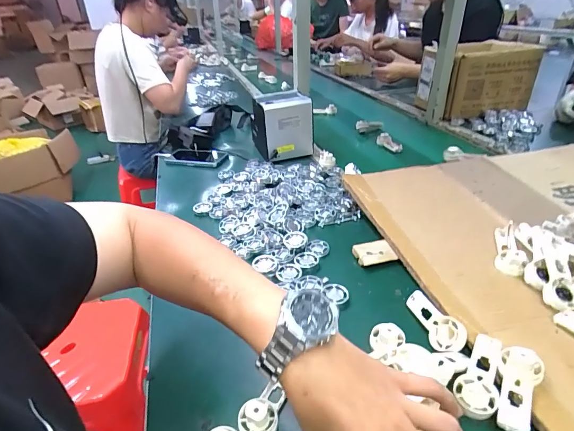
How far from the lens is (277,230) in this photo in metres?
0.657

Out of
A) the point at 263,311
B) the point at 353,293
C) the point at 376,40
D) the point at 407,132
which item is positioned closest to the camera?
the point at 263,311

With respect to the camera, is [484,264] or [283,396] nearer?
[283,396]

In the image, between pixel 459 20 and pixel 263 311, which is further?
pixel 459 20

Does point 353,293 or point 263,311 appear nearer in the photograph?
point 263,311

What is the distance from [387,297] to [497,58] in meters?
0.996

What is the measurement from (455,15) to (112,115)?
1.224 m

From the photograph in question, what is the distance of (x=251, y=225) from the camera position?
67.0cm

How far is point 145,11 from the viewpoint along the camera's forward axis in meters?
1.408

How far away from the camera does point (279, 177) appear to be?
0.820 m

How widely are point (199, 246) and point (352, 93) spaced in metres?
1.551

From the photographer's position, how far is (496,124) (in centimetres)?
114.9

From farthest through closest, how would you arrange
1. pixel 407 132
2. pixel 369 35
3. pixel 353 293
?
pixel 369 35, pixel 407 132, pixel 353 293

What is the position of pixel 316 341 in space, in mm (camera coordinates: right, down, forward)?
(22, 95, 272)

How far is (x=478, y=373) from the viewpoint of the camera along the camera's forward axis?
38.0cm

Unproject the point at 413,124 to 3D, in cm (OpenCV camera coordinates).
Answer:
(43.2, -31.0, 128.6)

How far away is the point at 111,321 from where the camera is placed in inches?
33.94

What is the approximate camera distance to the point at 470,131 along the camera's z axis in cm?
113.3

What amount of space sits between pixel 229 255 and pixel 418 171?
56.3cm

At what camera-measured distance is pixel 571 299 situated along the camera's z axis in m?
0.460

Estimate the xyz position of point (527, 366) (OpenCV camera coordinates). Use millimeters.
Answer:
(241, 152, 371)

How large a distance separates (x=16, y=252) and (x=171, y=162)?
750 millimetres

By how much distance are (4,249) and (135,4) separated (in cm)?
139.0
